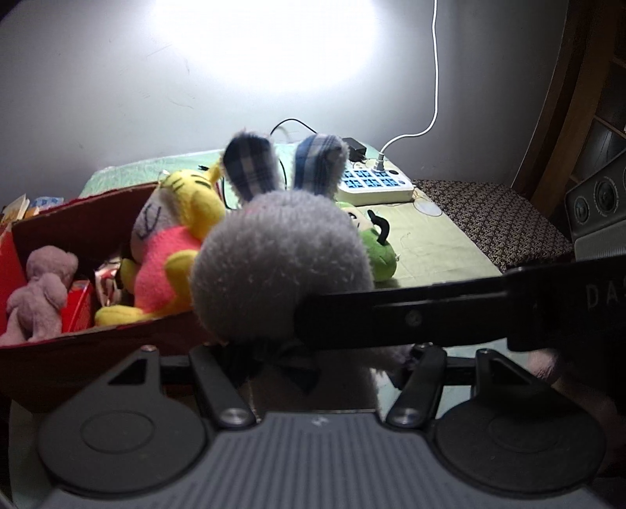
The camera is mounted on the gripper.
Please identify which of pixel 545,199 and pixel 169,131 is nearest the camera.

pixel 169,131

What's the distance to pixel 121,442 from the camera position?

about 4.2 cm

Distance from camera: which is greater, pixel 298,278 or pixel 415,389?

pixel 298,278

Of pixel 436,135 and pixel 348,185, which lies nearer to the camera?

pixel 348,185

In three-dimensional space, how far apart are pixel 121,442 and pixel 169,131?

about 72.3 cm

